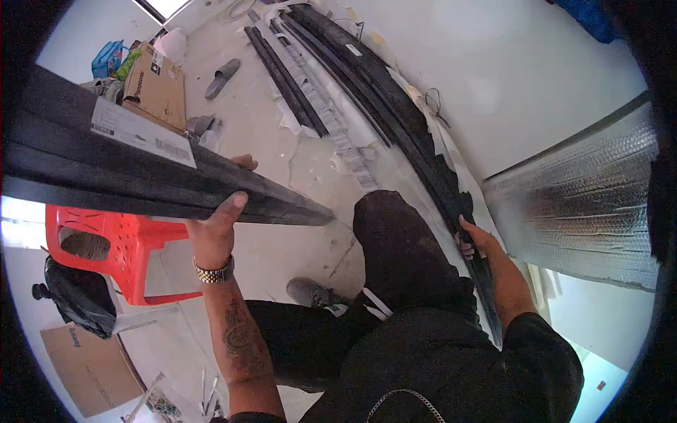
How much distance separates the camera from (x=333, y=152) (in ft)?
2.608

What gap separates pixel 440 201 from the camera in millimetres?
690

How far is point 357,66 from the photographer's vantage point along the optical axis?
0.771m

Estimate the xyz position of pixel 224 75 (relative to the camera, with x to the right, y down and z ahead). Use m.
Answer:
(-0.618, -0.744, 0.916)

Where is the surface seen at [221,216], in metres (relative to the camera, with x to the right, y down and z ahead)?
(-0.122, 0.007, 0.209)

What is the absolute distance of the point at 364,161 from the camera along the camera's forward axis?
2.489 ft

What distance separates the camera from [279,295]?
783 millimetres

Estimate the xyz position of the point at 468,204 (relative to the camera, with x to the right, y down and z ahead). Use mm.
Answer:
(441, -19, 627)

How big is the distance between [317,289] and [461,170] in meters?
0.646

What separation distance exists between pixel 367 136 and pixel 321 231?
39.0 cm

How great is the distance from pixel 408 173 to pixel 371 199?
0.238 meters

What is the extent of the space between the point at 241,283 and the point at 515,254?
1.078m

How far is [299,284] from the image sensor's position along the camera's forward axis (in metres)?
0.744

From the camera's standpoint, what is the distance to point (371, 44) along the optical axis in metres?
0.768

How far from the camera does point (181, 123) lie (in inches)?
34.91

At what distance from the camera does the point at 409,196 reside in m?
0.744
